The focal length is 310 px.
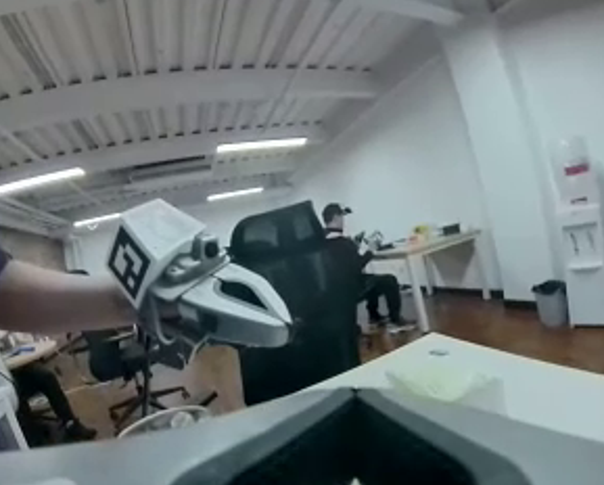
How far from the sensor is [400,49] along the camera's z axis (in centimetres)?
326.5

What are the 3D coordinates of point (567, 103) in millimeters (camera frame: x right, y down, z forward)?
(1962, -1065, 1733)

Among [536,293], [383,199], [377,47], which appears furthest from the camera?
[383,199]

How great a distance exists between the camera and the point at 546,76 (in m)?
1.822

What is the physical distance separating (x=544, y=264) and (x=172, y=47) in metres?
3.780

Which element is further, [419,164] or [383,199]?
[383,199]

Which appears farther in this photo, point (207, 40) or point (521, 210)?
point (207, 40)

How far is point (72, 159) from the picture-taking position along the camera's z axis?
3880 millimetres

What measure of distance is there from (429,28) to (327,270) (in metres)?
3.224

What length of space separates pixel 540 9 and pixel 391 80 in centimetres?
196.9

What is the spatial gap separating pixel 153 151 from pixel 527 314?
4830 mm

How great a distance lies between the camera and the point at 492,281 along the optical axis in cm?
284.1

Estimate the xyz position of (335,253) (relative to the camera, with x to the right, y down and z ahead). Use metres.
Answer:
(0.112, 0.039, 1.068)

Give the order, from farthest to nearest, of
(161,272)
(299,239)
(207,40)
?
1. (207,40)
2. (299,239)
3. (161,272)

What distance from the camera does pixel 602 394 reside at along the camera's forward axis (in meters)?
0.262

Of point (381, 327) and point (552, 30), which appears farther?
point (381, 327)

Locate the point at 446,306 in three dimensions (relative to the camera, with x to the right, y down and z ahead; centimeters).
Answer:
(153.9, 70.5, 312.9)

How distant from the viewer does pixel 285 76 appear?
131.68 inches

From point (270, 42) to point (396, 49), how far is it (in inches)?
61.22

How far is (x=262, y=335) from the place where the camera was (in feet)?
0.908

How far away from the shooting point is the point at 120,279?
11.69 inches

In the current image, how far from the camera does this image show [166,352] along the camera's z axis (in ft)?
1.051

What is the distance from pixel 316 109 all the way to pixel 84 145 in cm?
334.1
